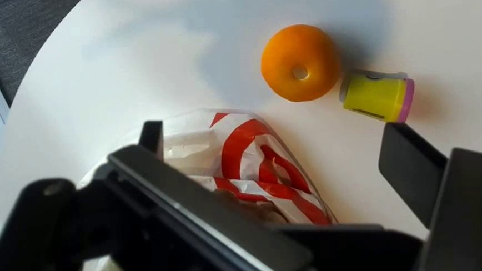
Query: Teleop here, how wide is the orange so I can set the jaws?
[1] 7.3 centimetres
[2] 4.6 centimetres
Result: 1
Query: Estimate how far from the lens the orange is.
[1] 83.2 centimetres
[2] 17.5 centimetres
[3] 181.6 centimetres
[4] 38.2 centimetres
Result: 4
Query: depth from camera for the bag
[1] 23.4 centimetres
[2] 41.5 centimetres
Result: 2
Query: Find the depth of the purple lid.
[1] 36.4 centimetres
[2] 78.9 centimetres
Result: 1
